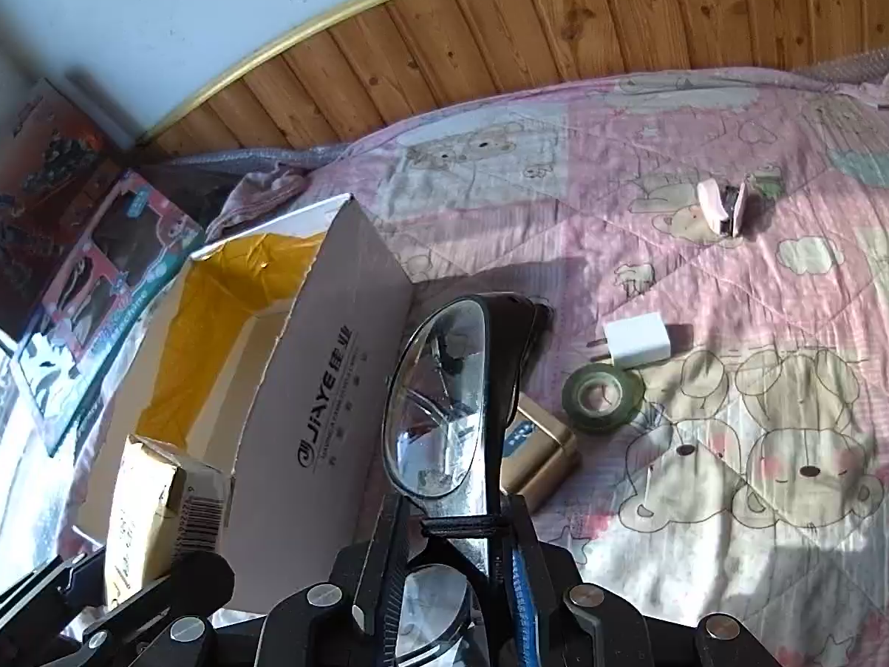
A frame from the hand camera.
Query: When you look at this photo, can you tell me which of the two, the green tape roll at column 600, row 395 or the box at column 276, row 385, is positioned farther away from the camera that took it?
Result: the green tape roll
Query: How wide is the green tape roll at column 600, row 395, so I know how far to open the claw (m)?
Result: 0.054 m
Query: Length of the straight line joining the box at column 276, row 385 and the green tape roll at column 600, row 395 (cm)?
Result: 21.1 cm
